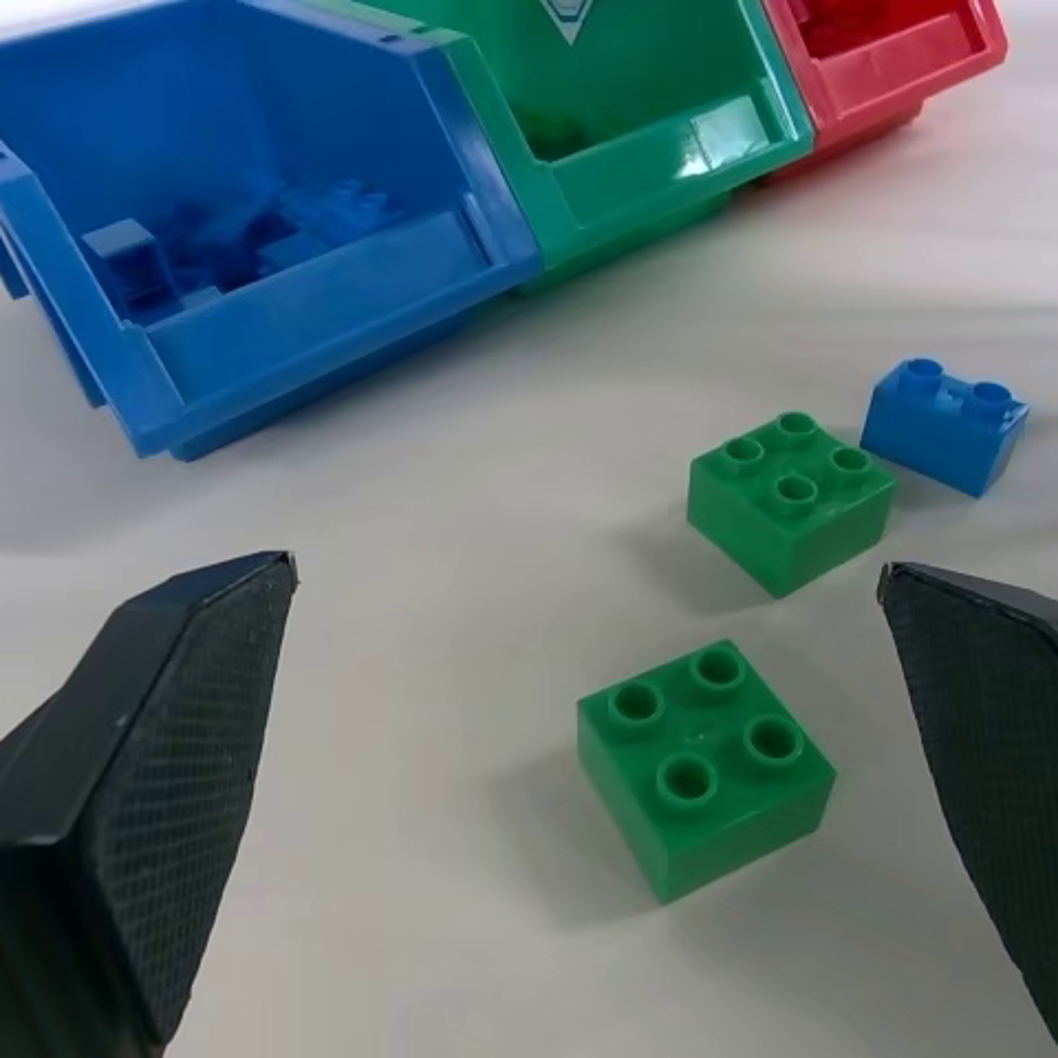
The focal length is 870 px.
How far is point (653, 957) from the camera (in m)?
0.129
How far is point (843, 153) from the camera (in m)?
0.339
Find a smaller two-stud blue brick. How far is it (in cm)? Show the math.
Position in the image: (951, 419)
Endpoints: (874, 392), (1010, 451)
Apparent span = √((1010 - 874)² + (451 - 392)²) = 148 px
True span ≈ 3.3 cm
Depth = focal length × true span / apparent span = 870 × 3.3 / 148 = 19.4 cm
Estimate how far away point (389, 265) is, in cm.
23.5
